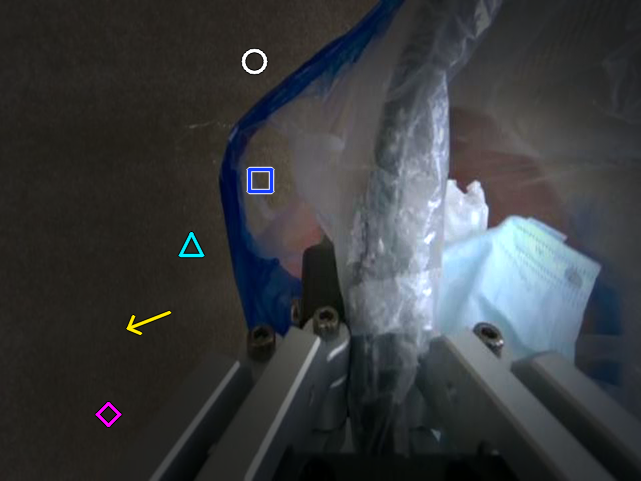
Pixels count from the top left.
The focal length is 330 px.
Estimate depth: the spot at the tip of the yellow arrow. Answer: Approx. 38.3 centimeters
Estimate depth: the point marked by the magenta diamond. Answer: Approx. 36.5 centimeters
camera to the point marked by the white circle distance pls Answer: Approx. 47.2 centimeters
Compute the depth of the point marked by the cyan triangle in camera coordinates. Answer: Approx. 41.6 centimeters
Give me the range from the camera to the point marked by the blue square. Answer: Approx. 45.9 centimeters
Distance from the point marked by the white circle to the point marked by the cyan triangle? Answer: Approx. 21.8 centimeters
